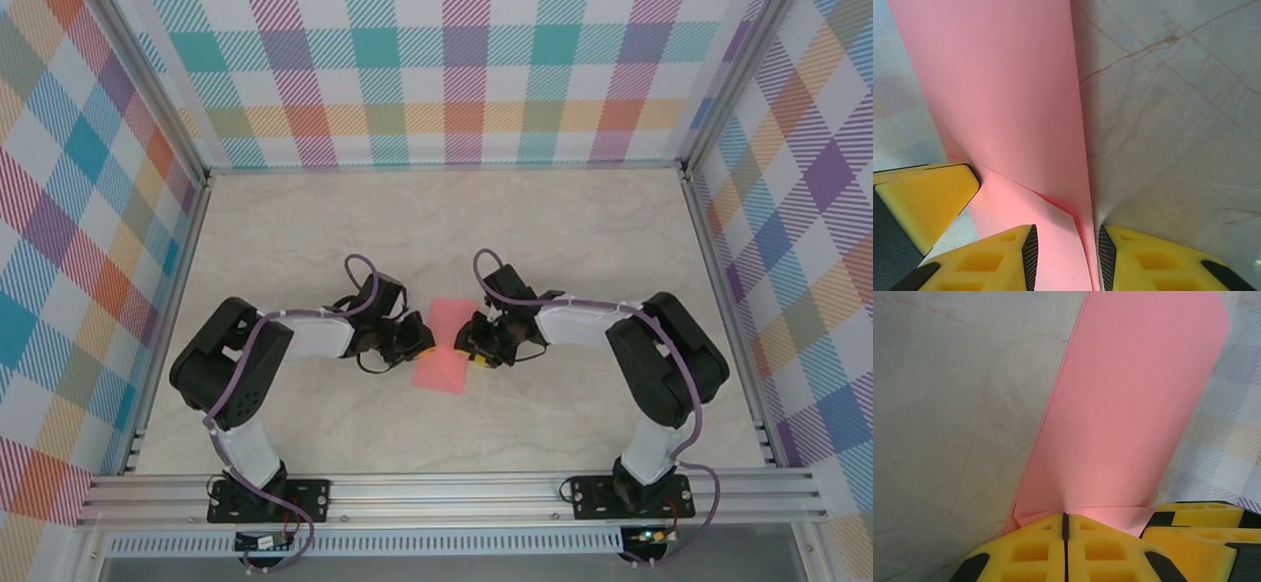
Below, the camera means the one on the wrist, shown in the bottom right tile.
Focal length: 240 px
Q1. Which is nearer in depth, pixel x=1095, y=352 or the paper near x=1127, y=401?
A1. pixel x=1095, y=352

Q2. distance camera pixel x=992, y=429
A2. roughly 2.4 in

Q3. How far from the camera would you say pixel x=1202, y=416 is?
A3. roughly 6.6 in

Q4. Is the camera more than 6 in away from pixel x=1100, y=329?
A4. no

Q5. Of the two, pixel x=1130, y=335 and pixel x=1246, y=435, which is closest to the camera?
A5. pixel x=1130, y=335

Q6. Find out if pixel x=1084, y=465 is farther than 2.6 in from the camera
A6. yes

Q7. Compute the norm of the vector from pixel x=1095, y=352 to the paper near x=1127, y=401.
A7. roughly 1.2 in

